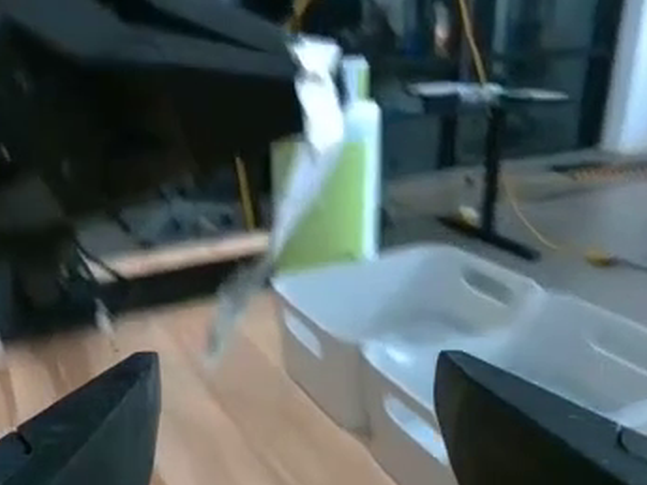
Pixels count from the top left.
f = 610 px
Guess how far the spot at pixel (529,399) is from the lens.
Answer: 0.09m
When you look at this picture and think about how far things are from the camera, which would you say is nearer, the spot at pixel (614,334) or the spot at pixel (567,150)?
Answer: the spot at pixel (614,334)
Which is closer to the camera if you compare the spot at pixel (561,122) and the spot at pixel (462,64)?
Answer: the spot at pixel (462,64)
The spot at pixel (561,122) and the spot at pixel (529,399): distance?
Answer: 5.24m
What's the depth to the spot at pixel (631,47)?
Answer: 4.60m
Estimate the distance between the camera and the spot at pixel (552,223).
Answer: 3.74m
